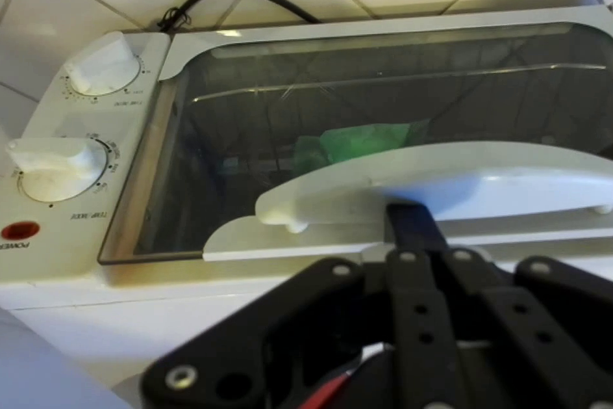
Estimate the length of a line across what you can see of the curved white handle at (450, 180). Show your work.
Physical size ≈ 2.8 cm
Edges: (448, 143), (453, 218)
Size in pixels = √((453 - 448)² + (218 - 143)²) = 75 px
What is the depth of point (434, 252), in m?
0.13
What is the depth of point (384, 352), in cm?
9.4
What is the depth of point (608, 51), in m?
0.28
